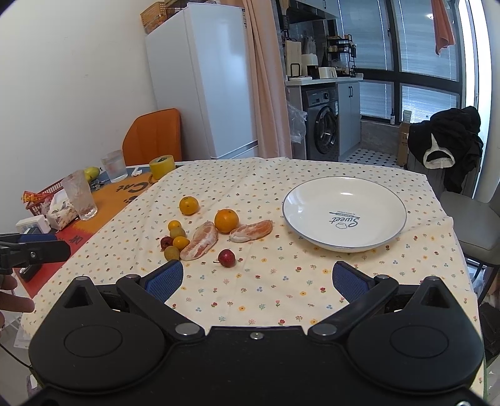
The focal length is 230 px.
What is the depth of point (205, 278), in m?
0.317
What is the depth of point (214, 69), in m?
1.019
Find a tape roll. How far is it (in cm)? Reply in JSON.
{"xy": [164, 164], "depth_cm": 66.1}
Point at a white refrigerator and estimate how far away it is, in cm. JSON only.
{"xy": [198, 51], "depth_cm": 91.6}
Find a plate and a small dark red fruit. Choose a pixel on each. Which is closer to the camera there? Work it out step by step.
Plate: pixel (339, 213), depth ~ 39.7 cm
Small dark red fruit: pixel (226, 258), depth ~ 32.1 cm
Depths: 32.1 < 39.7
Answer: small dark red fruit
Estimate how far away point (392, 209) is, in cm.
35.0
